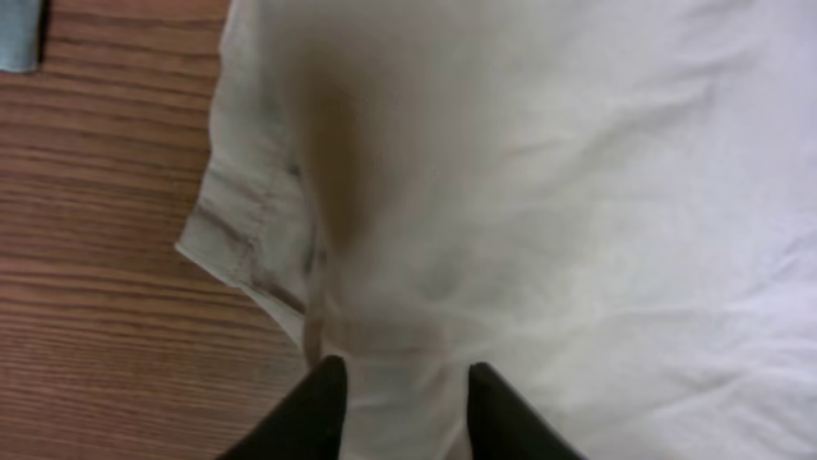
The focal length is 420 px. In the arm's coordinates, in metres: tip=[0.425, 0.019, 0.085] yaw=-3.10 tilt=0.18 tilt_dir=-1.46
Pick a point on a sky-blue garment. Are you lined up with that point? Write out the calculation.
Sky-blue garment: pixel (21, 33)
Going straight down, the gripper lands at: (410, 254)
Error right in the picture: about -0.140 m
Error up in the picture: about 0.085 m
Picture right, in the arm's axes = (cos(yaw), sin(yaw)) = (cos(-3.10), sin(-3.10)) = (-0.999, -0.042)
Picture up, in the arm's axes = (-sin(yaw), cos(yaw)) = (0.042, -0.999)
Move = error right * picture right + error up * picture up = -0.140 * (-0.999, -0.042) + 0.085 * (0.042, -0.999) = (0.143, -0.079) m
Goal = tip + move = (0.425, 0.019) + (0.143, -0.079) = (0.568, -0.060) m
Length of the move = sqrt(0.143^2 + (-0.079)^2) = 0.163 m
Lined up (within 0.02 m)? 0.163 >= 0.02, so no
